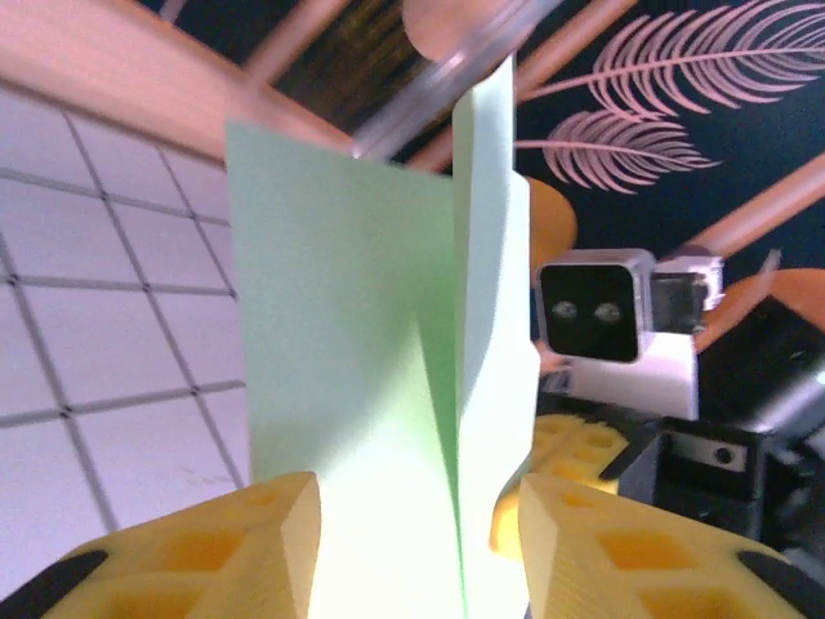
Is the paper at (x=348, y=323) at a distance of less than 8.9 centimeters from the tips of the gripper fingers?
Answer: Yes.
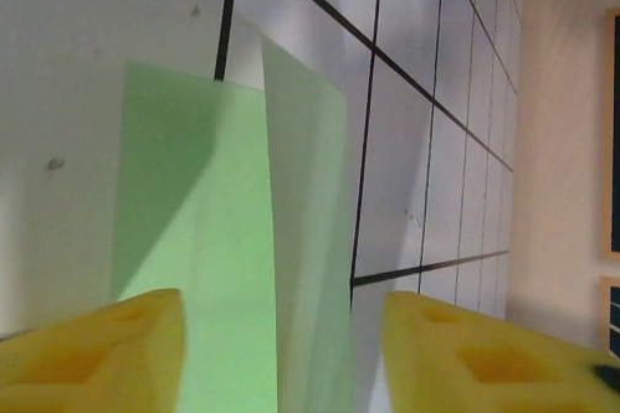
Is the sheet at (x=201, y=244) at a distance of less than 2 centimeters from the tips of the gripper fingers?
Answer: No.
